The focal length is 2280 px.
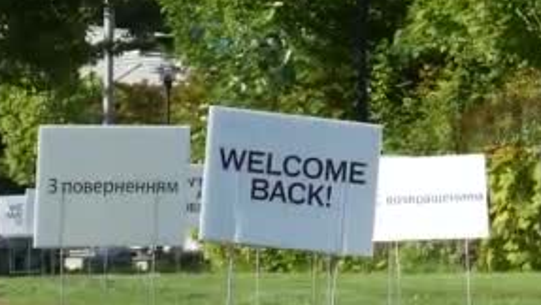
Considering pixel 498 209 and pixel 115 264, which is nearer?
pixel 498 209

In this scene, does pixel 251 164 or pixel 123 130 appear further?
pixel 123 130

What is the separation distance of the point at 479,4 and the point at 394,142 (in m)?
5.45

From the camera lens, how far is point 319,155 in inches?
594

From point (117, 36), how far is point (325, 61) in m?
4.66

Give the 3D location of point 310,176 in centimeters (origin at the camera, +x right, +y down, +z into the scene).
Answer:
(26, 16, 1506)

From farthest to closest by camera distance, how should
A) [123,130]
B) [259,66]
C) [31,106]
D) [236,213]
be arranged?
[31,106] > [259,66] > [123,130] > [236,213]

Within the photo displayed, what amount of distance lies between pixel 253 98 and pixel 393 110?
3647mm

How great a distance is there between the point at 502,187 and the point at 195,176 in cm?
1206

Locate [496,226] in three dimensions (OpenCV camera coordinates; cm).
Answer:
(376, 124, 3799)

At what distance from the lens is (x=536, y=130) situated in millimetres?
40041

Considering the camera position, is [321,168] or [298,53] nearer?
[321,168]

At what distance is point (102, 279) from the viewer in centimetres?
3495

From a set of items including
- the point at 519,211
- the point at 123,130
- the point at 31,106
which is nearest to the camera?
the point at 123,130

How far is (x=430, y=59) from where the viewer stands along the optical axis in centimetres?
4944

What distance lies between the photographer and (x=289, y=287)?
3127 cm

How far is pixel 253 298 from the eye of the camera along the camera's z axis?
28670 millimetres

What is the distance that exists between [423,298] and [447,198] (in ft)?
20.7

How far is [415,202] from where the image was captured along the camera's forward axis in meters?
22.0

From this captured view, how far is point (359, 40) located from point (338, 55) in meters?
1.64

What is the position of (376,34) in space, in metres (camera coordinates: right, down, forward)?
(2.35, -2.63, 50.86)

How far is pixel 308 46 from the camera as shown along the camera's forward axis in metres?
50.4

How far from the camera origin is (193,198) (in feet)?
89.5
